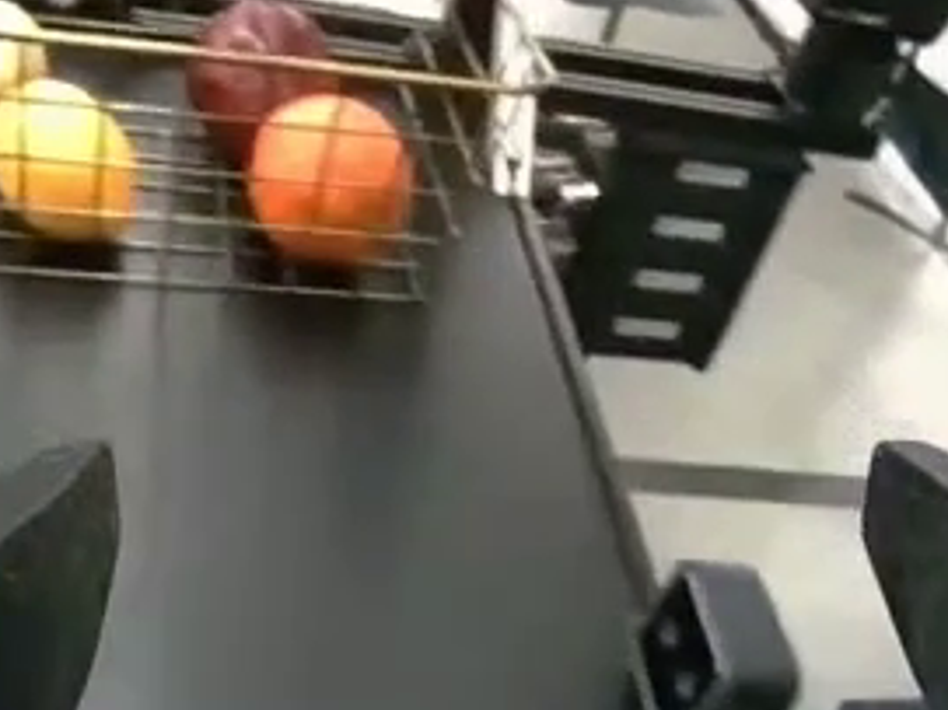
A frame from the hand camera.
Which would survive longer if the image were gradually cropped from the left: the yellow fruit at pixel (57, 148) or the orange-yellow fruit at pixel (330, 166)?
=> the orange-yellow fruit
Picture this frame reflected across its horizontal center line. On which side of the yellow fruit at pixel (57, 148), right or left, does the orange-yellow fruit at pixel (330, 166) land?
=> right
